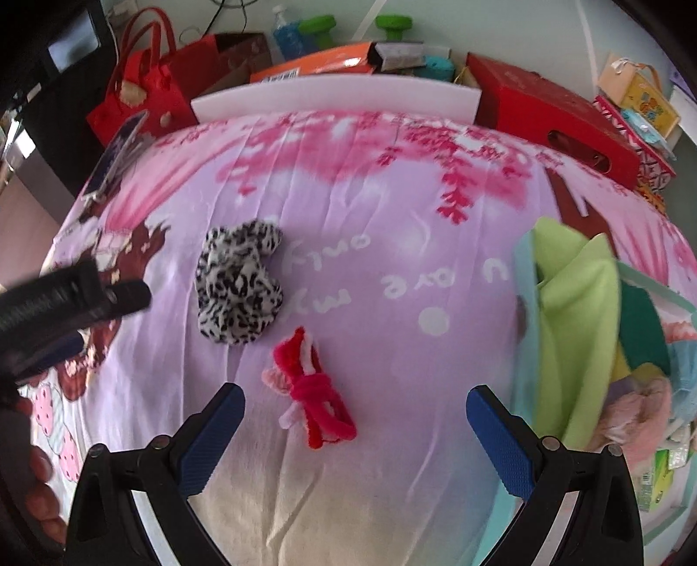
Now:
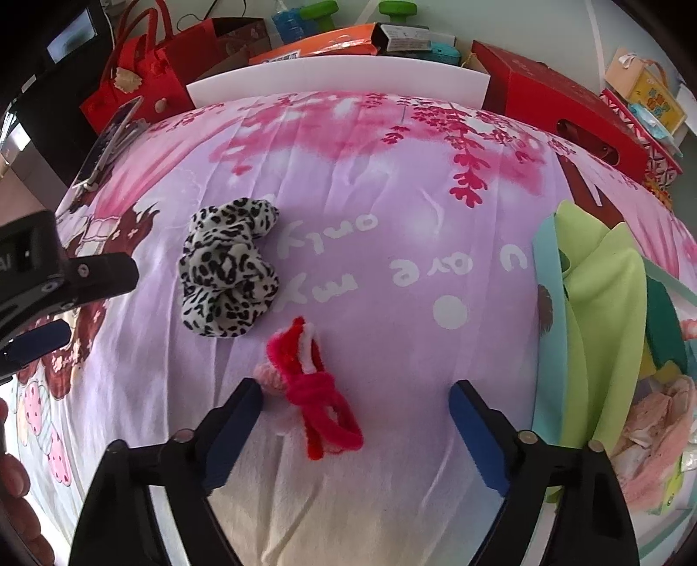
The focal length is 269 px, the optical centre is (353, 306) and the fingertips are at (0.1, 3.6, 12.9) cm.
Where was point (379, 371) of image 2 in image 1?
[370, 373]
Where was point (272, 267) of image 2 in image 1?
[278, 283]
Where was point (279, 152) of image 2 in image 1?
[282, 174]
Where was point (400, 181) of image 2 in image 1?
[391, 202]
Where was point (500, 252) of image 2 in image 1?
[483, 265]
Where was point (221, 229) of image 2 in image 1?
[233, 250]
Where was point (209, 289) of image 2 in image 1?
[223, 302]
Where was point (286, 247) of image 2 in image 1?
[289, 264]
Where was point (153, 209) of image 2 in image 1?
[164, 225]
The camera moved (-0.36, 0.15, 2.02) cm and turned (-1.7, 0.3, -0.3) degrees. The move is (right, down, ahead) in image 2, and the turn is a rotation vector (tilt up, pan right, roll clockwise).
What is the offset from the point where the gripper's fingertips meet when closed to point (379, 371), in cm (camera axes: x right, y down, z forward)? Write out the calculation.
In image 1: (370, 373)
Lens distortion: small
Without the rotation = (370, 373) rotated by (1.7, -0.3, 0.3) degrees = (368, 365)
Shift in x = 368 - 379 = -11 px
Pixels from centre = 368 - 353 = 15 px
Depth = (focal length * move right - pixels from centre * move ahead) / shift = (269 * (-0.36) - 15 * 2.02) / (-11) = (-96.84 - 30.3) / (-11) = -127.14 / (-11) = 11.6 cm
Right of the camera = (x - centre x) * depth / focal length = (379 - 353) * 11.6 / 269 = 1.1 cm
Down from the camera = (y - centre y) * depth / focal length = (371 - 306) * 11.6 / 269 = 2.8 cm
From the fingertips = (right, down, depth) - fingertips = (1.1, 2.8, 11.6) - (0.1, 3.6, 12.9) = (1.0, -0.8, -1.3) cm
If I closed now, would that point be between the fingertips? maybe
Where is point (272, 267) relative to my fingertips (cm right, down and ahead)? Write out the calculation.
In image 1: (278, 283)
Lens distortion: small
Without the rotation = (278, 283) rotated by (1.7, -0.3, 0.3) degrees = (276, 274)
Shift in y = 274 - 267 = 7 px, too small to triangulate
Estimated depth ≈ 12.2 cm
Right of the camera = (x - centre x) * depth / focal length = (272 - 353) * 12.2 / 269 = -3.7 cm
Down from the camera = (y - centre y) * depth / focal length = (267 - 306) * 12.2 / 269 = -1.8 cm
From the fingertips = (right, down, depth) - fingertips = (-3.7, -1.8, 12.2) - (0.1, 3.6, 12.9) = (-3.8, -5.4, -0.7) cm
If I closed now, would that point be between the fingertips? no
